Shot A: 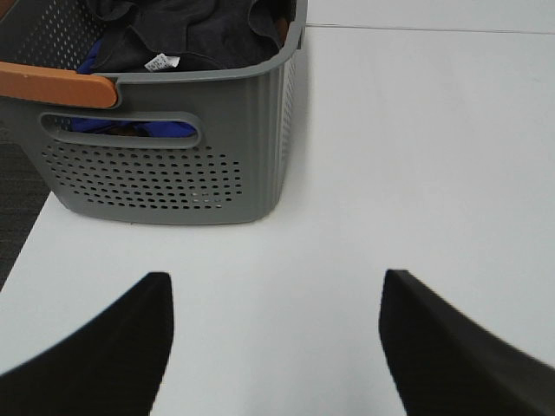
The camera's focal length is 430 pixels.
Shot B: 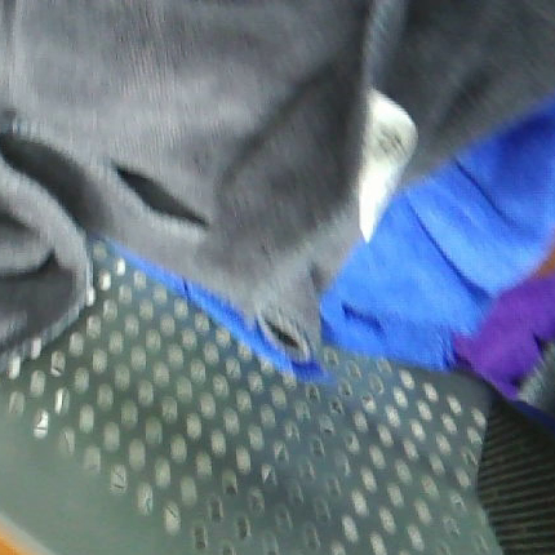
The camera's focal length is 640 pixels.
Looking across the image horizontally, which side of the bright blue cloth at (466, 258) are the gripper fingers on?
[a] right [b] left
[b]
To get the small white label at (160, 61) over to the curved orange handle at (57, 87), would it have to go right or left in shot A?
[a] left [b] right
[a]
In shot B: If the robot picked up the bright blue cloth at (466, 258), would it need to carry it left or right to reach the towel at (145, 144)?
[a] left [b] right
[a]
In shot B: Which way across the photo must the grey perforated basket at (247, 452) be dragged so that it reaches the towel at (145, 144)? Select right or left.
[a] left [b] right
[a]
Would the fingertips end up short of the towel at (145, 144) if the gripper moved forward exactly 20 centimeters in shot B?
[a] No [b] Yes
[a]
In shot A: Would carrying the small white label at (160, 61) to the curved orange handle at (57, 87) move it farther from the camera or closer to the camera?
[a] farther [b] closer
[b]
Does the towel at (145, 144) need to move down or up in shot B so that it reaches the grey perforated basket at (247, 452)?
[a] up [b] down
[b]
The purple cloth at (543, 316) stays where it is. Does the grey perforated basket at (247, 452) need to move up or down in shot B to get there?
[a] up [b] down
[a]
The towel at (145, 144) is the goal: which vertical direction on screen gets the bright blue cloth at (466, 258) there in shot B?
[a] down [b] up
[b]
